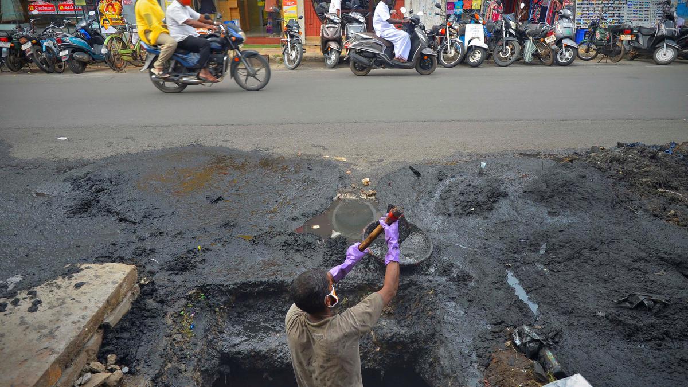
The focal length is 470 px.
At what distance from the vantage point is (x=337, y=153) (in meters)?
5.82

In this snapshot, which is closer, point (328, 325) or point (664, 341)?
point (328, 325)

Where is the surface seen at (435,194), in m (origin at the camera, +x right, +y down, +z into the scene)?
(0.93, 0.01, 4.76)

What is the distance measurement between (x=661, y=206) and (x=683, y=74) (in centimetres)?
878

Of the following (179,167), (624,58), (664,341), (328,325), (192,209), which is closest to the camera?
(328,325)

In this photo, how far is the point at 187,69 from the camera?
8789 millimetres

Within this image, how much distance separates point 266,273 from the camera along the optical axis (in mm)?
3578

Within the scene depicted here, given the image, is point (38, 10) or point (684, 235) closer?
point (684, 235)

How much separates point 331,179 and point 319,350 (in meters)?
3.10

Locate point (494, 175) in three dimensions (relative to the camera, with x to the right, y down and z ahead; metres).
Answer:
(1.64, -0.20, 5.09)

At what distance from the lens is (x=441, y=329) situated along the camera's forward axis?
3088mm

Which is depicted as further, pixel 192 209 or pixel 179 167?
pixel 179 167

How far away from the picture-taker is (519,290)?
3.36 metres

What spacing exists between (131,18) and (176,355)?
14407 mm

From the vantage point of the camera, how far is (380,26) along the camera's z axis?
1093 cm

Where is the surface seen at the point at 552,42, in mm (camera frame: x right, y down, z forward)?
(5506, -3984, 12305)

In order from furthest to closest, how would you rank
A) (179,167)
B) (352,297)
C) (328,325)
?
(179,167) → (352,297) → (328,325)

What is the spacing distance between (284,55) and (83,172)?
8.35 metres

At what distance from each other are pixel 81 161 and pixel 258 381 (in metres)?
3.81

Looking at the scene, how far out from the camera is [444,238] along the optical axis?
13.2ft

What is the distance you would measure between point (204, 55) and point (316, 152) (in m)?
4.04

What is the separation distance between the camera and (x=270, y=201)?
4684 mm

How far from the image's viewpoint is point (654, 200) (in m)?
4.35
